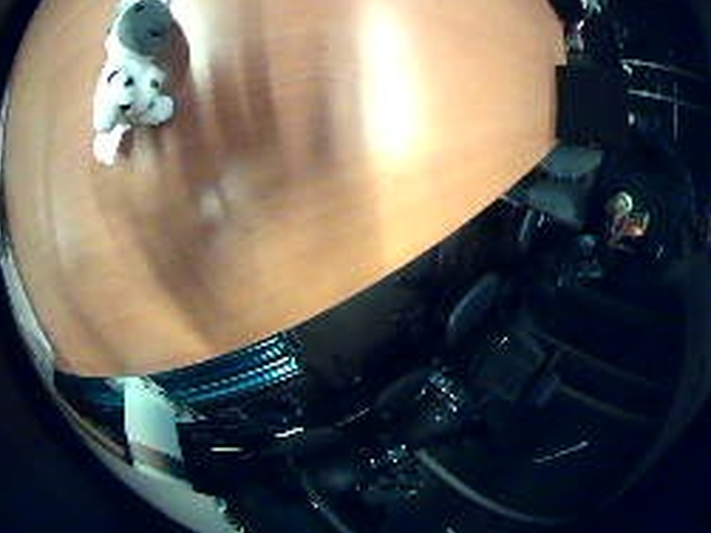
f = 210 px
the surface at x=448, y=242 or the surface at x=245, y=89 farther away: the surface at x=448, y=242
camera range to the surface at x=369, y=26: 4.4 inches
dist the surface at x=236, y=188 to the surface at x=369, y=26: 7.8 inches
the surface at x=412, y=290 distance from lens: 67.8 inches
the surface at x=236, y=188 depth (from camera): 6.1 inches
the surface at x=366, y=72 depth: 5.6 inches
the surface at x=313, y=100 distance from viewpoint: 5.5 inches
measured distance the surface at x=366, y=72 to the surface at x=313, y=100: 2.5 inches
